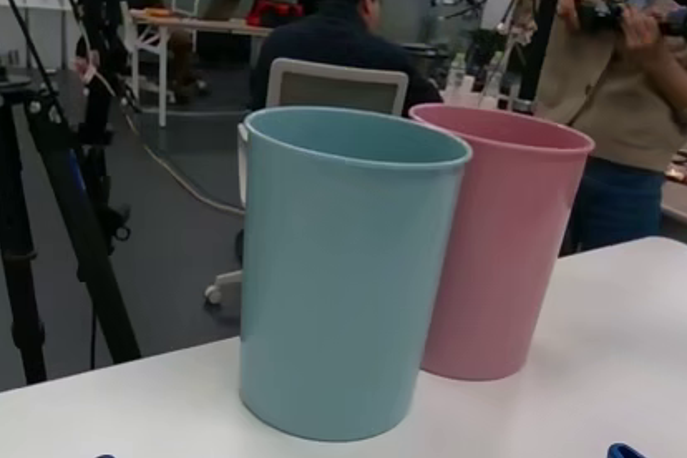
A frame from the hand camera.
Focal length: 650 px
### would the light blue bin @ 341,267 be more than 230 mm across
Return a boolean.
False

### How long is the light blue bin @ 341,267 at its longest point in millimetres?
Approx. 252 mm

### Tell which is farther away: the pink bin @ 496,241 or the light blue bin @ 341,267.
The pink bin

